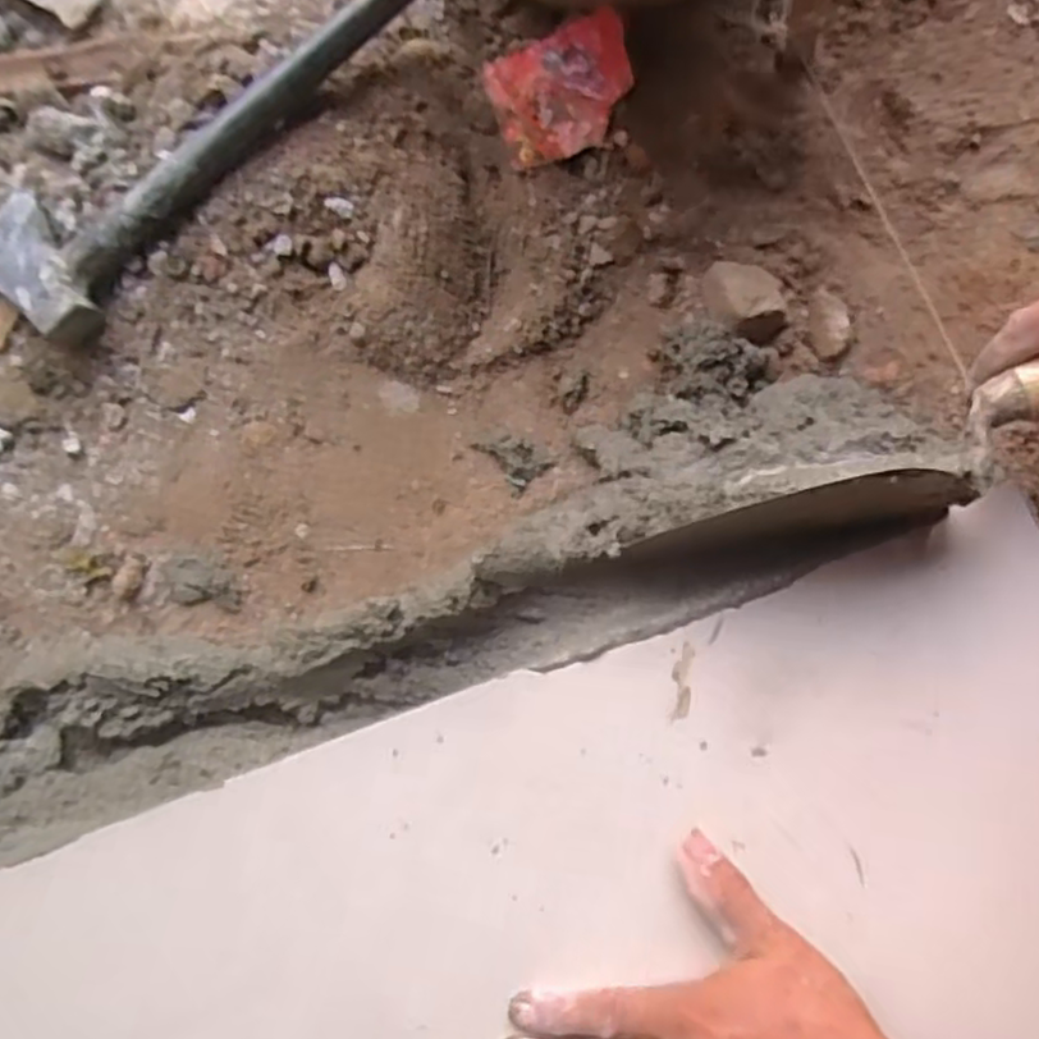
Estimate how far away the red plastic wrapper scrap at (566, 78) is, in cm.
50.5
